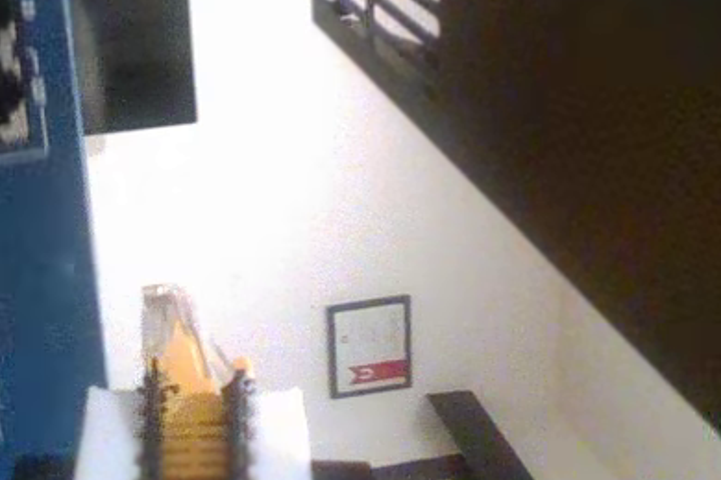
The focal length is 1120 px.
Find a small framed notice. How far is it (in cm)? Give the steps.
Location: (366, 331)
Edges: (330, 349), (410, 344)
Size in pixels = √((410 − 330)² + (349 − 344)²) = 80 px
Actual size ≈ 29.3 cm
Distance from the camera = focal length × actual size / size in pixels = 1120 × 29.3 / 80 = 410.2 cm
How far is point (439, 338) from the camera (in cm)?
402.8
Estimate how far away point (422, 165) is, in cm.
370.7
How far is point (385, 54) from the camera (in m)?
0.509
